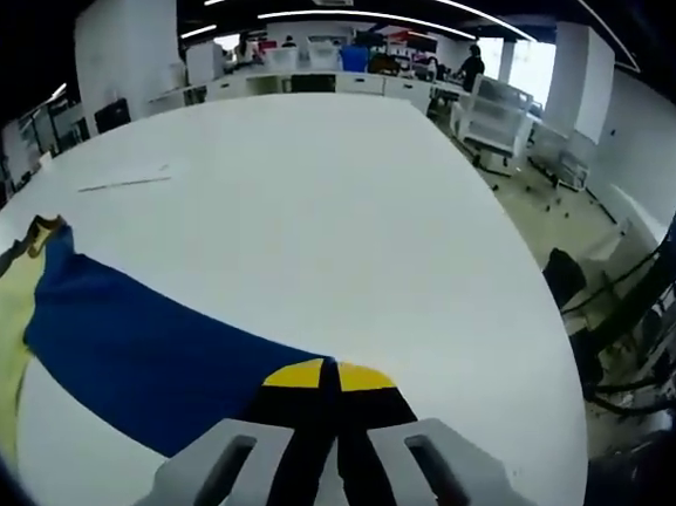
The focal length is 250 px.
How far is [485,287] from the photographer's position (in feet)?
0.567

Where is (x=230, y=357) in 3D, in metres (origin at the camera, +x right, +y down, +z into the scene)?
(-0.062, 0.061, 0.124)

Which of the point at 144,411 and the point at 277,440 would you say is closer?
the point at 277,440

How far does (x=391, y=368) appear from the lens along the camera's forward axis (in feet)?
0.428

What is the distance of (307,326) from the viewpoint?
14.9 centimetres

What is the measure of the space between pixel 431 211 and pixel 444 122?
398.6 cm

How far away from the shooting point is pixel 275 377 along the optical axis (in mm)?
87

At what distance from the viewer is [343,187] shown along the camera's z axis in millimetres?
264

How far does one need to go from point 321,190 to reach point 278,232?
78 mm

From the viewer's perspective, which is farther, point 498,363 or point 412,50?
point 412,50

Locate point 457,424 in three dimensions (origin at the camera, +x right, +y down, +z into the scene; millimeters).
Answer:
(68, 96, 103)

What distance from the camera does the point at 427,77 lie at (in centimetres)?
164.3

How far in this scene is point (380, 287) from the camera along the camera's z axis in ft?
0.565

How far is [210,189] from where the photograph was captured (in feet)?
0.861

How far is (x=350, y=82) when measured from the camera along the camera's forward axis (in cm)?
169.2

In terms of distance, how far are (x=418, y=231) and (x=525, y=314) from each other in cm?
12.2

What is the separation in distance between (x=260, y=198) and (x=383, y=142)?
239 millimetres

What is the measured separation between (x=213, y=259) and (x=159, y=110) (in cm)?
322.7

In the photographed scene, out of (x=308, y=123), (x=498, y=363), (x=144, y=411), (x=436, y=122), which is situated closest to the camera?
(x=144, y=411)

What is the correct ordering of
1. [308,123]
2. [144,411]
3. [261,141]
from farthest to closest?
[308,123] → [261,141] → [144,411]

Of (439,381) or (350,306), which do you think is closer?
(439,381)

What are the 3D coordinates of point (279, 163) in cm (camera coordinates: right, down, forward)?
(-7.7, -11.8, 30.6)

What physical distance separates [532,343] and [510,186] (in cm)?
254.2
